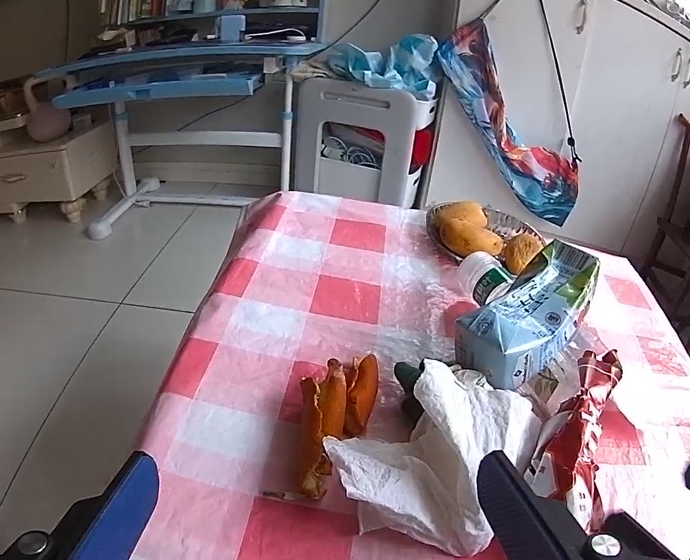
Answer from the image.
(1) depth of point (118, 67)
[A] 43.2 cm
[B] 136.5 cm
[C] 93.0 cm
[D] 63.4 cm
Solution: C
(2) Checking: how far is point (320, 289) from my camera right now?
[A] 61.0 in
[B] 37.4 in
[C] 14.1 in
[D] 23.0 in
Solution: C
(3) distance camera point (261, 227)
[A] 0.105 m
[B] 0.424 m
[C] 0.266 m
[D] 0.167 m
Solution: B
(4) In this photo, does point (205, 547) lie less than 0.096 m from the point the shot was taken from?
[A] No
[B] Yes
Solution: A
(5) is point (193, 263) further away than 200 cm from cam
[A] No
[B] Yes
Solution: A
